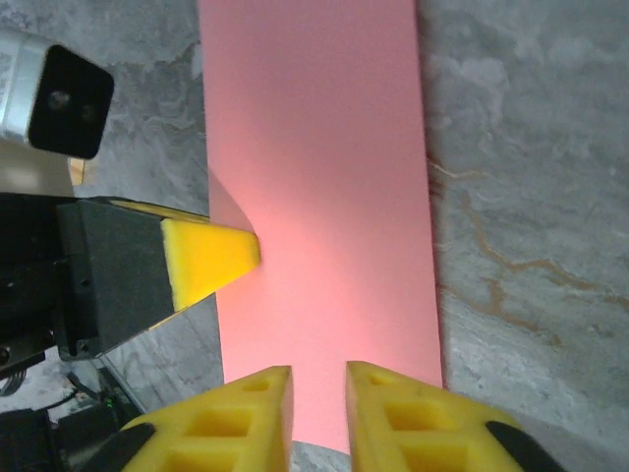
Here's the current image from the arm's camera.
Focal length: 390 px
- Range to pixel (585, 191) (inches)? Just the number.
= 3.4
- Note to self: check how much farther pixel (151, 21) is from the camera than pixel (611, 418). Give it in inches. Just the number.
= 6.6
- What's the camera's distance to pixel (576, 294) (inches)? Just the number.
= 3.5
